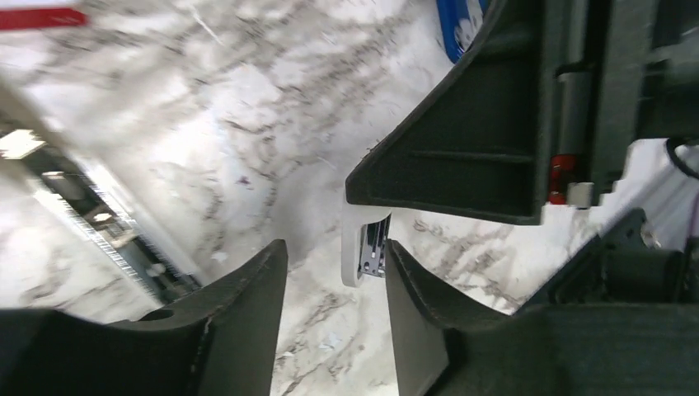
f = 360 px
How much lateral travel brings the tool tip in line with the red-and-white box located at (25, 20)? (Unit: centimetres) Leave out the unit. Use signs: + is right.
-14.2
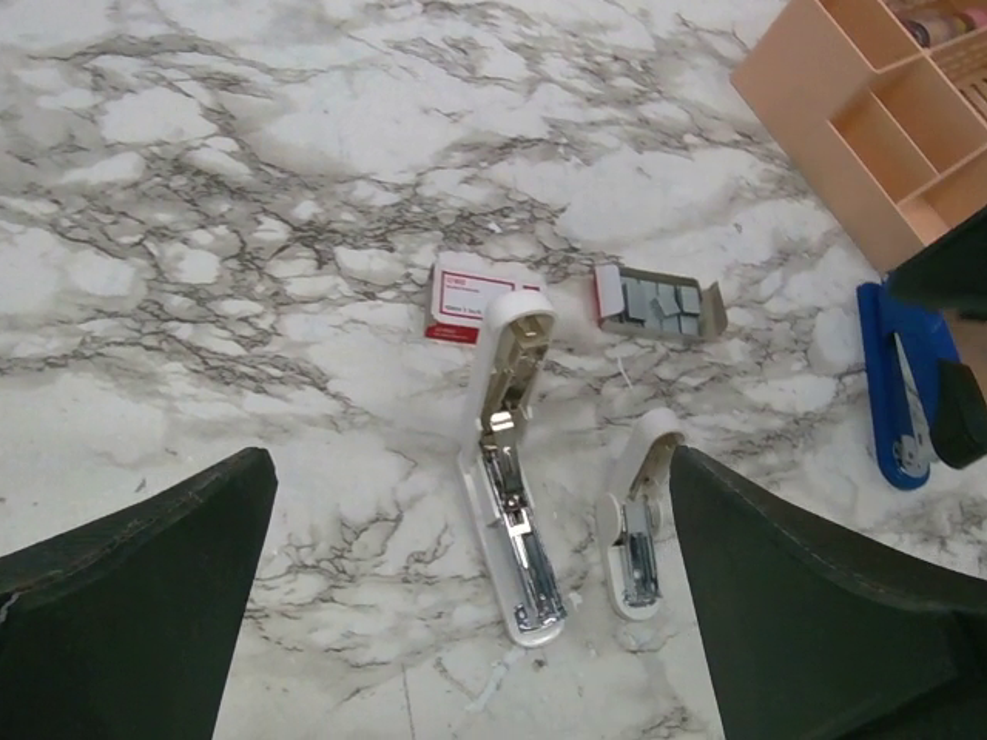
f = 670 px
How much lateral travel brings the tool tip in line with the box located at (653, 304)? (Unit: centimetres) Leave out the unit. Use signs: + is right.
10.3
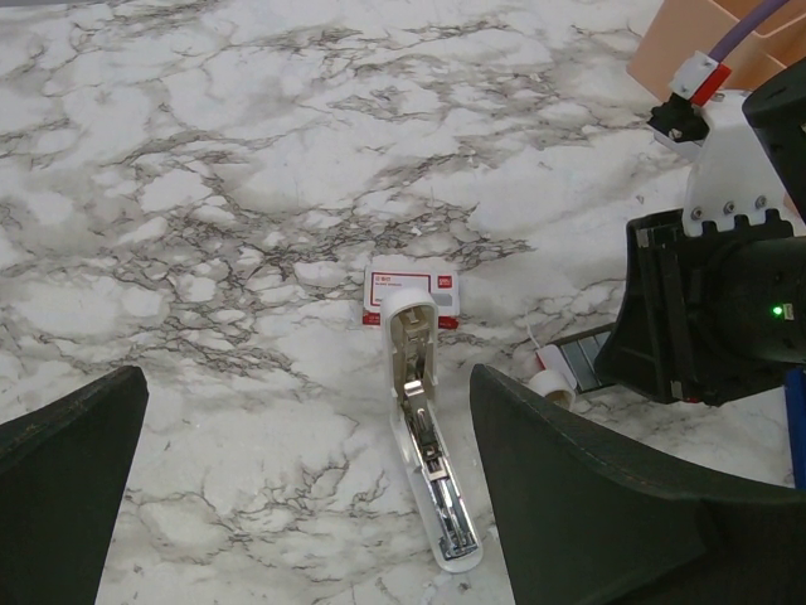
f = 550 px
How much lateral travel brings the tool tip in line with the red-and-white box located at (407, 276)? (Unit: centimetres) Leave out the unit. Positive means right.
6.3
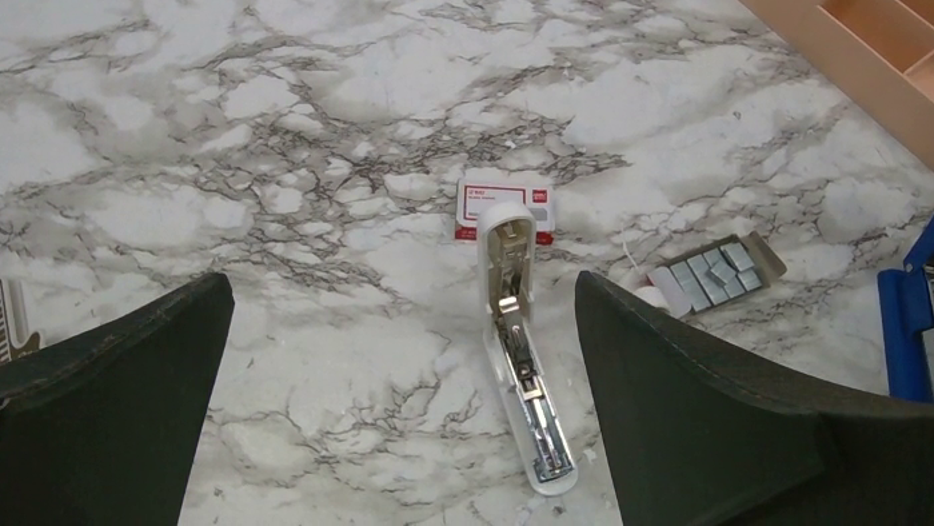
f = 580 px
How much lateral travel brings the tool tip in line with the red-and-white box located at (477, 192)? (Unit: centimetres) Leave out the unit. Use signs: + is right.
4.2
